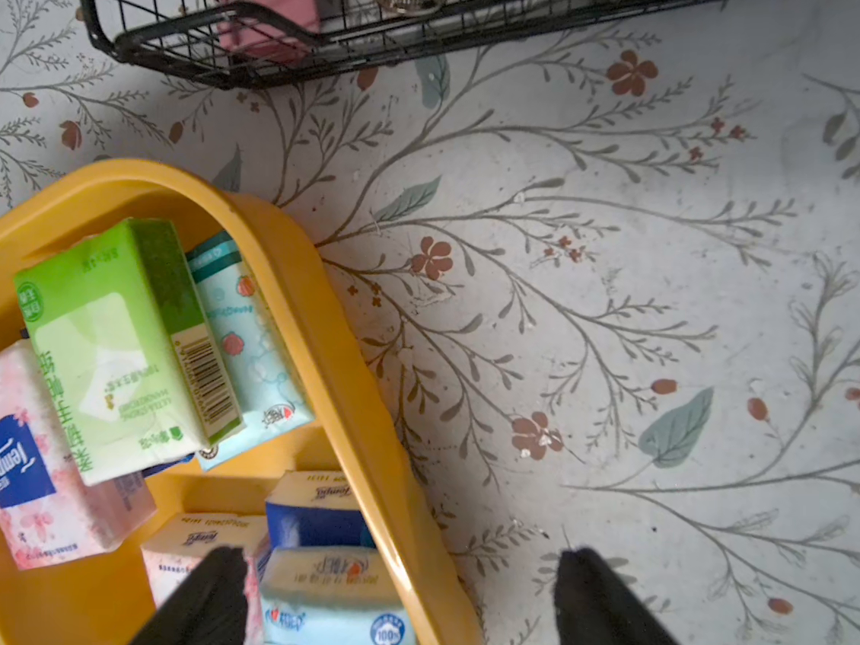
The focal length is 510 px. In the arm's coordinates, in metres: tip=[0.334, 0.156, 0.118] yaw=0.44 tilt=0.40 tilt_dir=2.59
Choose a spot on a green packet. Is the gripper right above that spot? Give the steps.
Green packet: pixel (127, 353)
Going straight down, the gripper lands at: (475, 377)
Gap right in the image ~ -0.106 m
Gap up in the image ~ 0.019 m
Image right, in the arm's axes = (cos(yaw), sin(yaw)) = (cos(0.44), sin(0.44)) = (0.905, 0.426)
Image up, in the arm's axes = (-sin(yaw), cos(yaw)) = (-0.426, 0.905)
Move = gap right * image right + gap up * image up = -0.106 * (0.905, 0.426) + 0.019 * (-0.426, 0.905) = (-0.104, -0.028) m
Goal = tip + move = (0.334, 0.156) + (-0.104, -0.028) = (0.230, 0.128) m
Distance to move = sqrt((-0.104)**2 + (-0.028)**2) = 0.108 m
Lined up (within 0.02 m)? 0.108 >= 0.02, so no
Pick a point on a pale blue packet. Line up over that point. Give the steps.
Pale blue packet: pixel (259, 369)
Going straight down, the gripper lands at: (475, 377)
Gap right in the image ~ -0.077 m
Gap up in the image ~ 0.008 m
Image right, in the arm's axes = (cos(yaw), sin(yaw)) = (cos(0.44), sin(0.44)) = (0.905, 0.426)
Image up, in the arm's axes = (-sin(yaw), cos(yaw)) = (-0.426, 0.905)
Move = gap right * image right + gap up * image up = -0.077 * (0.905, 0.426) + 0.008 * (-0.426, 0.905) = (-0.073, -0.026) m
Goal = tip + move = (0.334, 0.156) + (-0.073, -0.026) = (0.261, 0.130) m
Distance to move = sqrt((-0.073)**2 + (-0.026)**2) = 0.077 m
Already lined up (within 0.02 m)? 0.077 >= 0.02, so no
